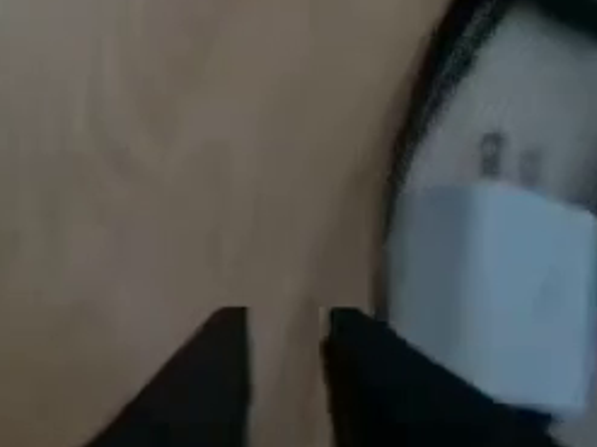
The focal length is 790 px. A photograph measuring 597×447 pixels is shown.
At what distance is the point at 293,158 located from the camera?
17.9 cm

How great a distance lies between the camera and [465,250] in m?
0.194

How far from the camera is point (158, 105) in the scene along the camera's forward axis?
16.4 centimetres

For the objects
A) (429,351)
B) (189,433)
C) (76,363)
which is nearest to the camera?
(189,433)

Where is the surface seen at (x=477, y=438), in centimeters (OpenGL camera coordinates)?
(1.5, -1.8, -7.0)

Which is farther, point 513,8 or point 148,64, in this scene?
point 513,8

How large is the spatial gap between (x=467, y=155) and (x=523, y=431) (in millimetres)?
137

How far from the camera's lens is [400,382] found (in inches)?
3.17

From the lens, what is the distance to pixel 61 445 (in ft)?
0.489

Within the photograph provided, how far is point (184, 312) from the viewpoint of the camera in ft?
0.536

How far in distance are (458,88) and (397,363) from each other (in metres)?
0.130

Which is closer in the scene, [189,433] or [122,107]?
[189,433]

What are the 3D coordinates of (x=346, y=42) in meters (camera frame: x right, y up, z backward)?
(0.011, 0.043, -0.188)

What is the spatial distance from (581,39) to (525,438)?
18.0 cm

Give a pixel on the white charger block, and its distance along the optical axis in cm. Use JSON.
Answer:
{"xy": [501, 288], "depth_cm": 19.6}

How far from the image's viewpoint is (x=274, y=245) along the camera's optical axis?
17.5 centimetres

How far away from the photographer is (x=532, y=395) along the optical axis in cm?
19.8

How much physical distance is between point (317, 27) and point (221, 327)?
10.7 cm
